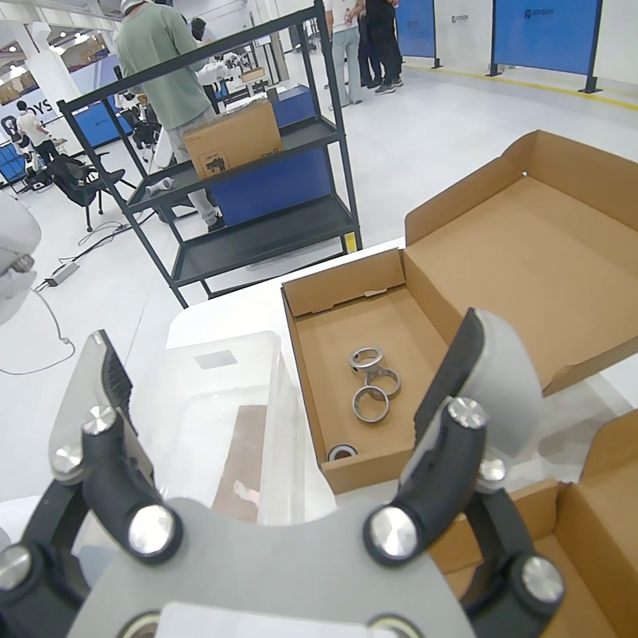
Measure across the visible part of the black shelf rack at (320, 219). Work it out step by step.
Real size ≈ 74.9 cm
Opposite edges: (189, 53), (269, 258)
Size in pixels = sqrt((269 - 189)^2 + (258 - 53)^2) = 220 px
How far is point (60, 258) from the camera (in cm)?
326.8
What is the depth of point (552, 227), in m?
0.408
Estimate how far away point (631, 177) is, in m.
0.340
